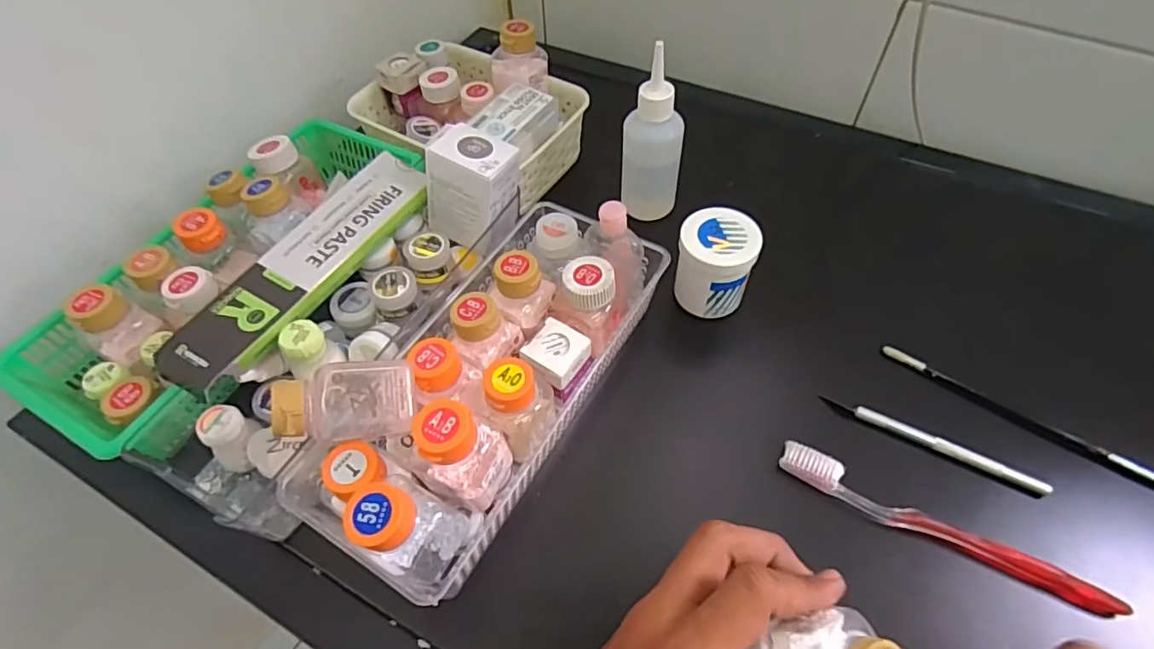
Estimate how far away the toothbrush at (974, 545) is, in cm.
34.6
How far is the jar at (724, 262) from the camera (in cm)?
43.0
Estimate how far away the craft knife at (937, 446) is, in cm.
38.0
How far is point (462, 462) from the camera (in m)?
0.292
